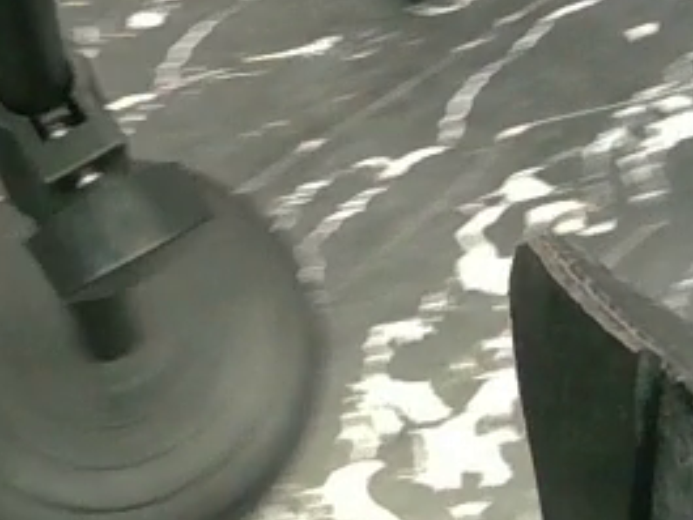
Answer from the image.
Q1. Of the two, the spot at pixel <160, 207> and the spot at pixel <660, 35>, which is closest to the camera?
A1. the spot at pixel <160, 207>

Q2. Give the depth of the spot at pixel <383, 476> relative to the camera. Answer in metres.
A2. 0.308 m

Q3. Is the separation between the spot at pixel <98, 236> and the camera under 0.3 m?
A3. yes

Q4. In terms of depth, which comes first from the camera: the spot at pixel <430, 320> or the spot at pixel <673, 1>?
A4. the spot at pixel <430, 320>

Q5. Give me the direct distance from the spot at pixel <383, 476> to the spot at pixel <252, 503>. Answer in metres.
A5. 0.035 m

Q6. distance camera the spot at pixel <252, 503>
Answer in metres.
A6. 0.303 m

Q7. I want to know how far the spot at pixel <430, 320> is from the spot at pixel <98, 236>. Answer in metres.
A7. 0.168 m

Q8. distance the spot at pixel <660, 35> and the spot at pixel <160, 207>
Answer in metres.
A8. 0.244 m

